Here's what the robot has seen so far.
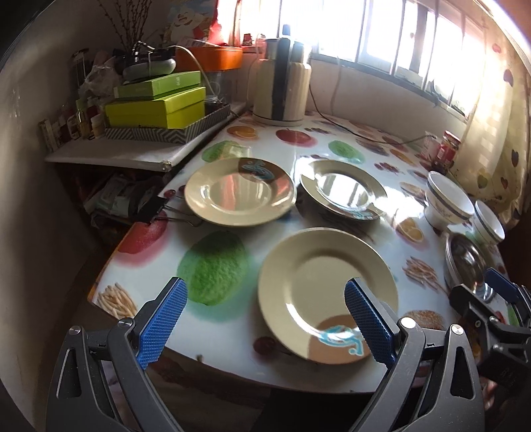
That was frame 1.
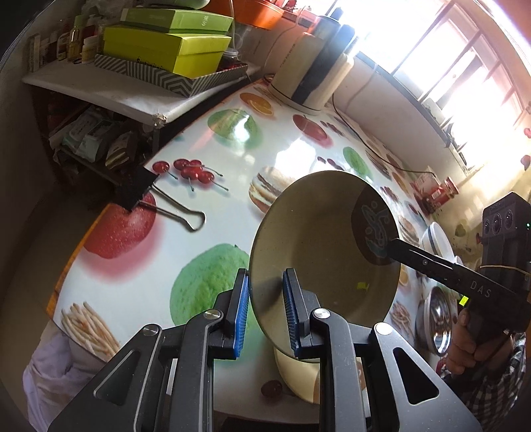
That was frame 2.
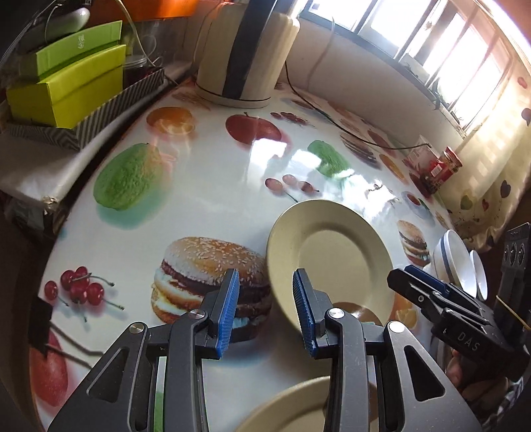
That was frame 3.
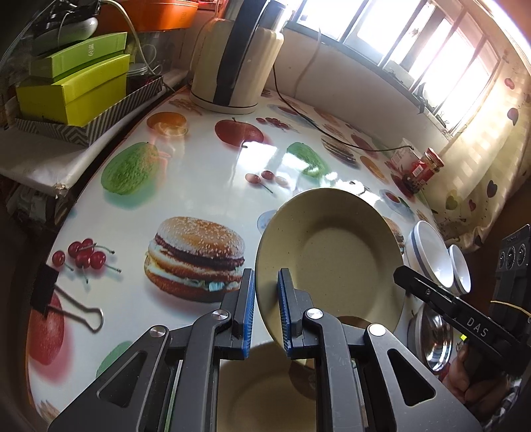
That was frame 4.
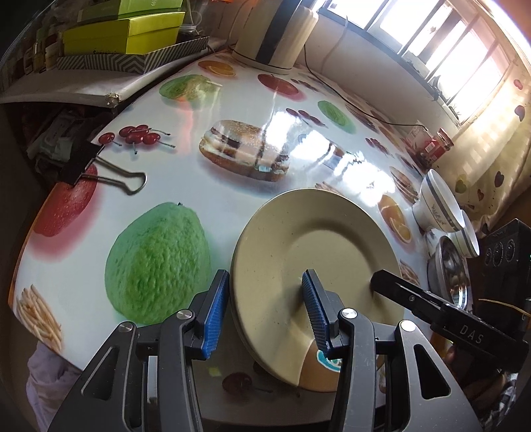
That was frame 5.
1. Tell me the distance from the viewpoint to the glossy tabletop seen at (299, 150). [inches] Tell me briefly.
9.0 inches or so.
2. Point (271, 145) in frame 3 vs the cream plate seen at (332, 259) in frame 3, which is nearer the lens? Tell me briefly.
The cream plate seen at (332, 259) in frame 3 is closer to the camera.
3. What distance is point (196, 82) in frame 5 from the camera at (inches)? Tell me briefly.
It's roughly 9.2 inches from the lens.
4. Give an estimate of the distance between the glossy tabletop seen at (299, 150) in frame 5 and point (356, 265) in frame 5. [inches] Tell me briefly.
Estimated: 5.8 inches.
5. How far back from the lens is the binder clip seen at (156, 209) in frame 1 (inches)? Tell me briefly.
It's 9.9 inches away.
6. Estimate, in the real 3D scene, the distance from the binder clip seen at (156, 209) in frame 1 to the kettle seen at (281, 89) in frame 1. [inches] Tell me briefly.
Just about 15.0 inches.
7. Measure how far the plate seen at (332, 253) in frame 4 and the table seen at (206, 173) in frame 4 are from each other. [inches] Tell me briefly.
approx 6.8 inches
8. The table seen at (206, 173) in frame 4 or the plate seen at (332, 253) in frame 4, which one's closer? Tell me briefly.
The plate.
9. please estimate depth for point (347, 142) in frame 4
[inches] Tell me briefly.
Roughly 18.0 inches from the viewpoint.
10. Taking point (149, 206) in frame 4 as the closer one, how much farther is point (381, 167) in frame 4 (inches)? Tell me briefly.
Around 10.8 inches deeper.
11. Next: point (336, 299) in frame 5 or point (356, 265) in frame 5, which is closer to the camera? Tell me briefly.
Point (336, 299) in frame 5 sits closer.
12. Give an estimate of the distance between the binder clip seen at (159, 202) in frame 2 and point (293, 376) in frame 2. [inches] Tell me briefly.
Close to 7.6 inches.
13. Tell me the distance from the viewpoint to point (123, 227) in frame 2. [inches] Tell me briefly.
The camera is 5.8 inches from point (123, 227) in frame 2.
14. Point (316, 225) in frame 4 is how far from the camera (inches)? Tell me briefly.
That's 6.0 inches.
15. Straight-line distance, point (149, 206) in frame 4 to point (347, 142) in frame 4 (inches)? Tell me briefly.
I'd say 18.3 inches.
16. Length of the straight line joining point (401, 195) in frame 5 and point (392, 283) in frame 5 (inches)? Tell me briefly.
That's roughly 8.8 inches.
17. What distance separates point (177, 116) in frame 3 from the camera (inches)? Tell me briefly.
Roughly 9.3 inches from the viewpoint.
